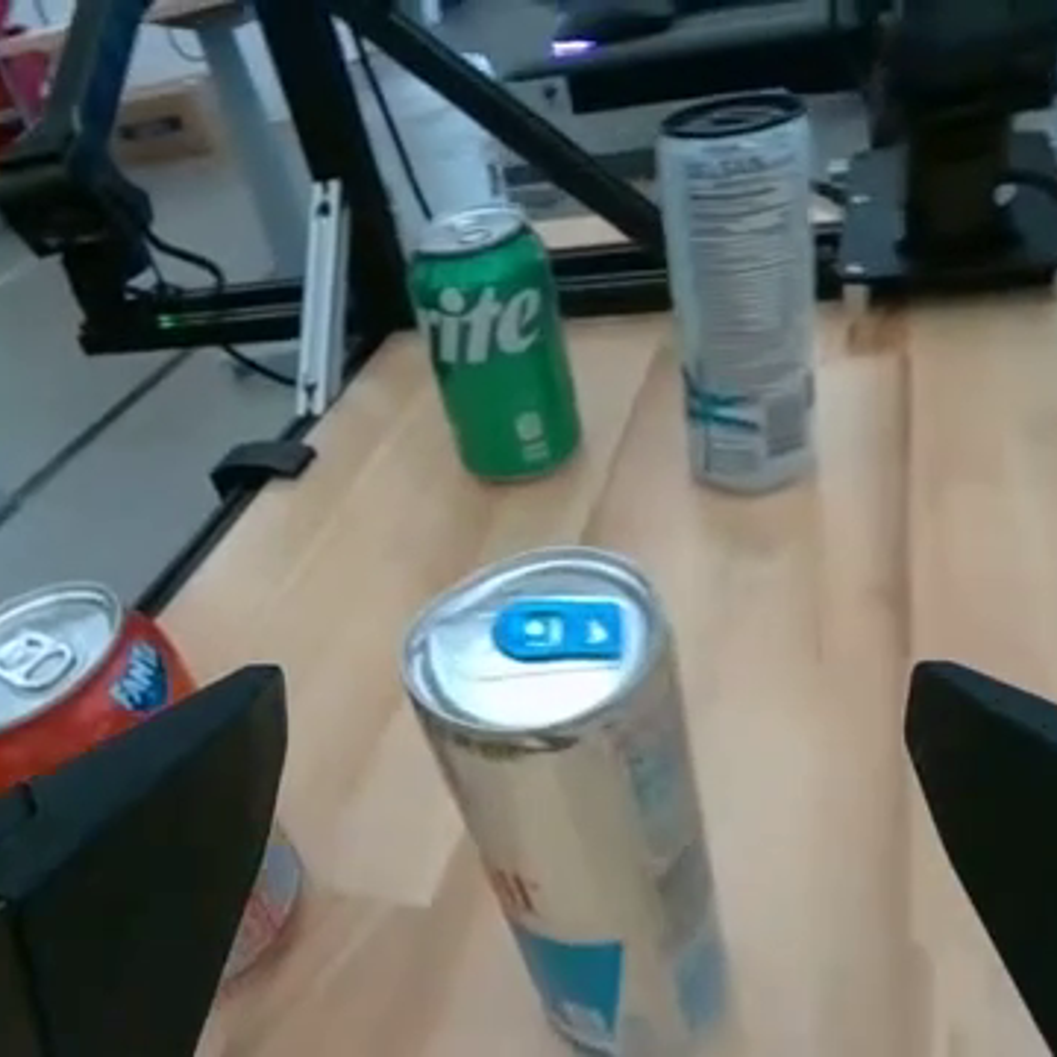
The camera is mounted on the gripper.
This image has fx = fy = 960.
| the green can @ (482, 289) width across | 6.0 centimetres |
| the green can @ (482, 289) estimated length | 12.6 centimetres |
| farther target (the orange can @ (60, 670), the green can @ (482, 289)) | The green can |
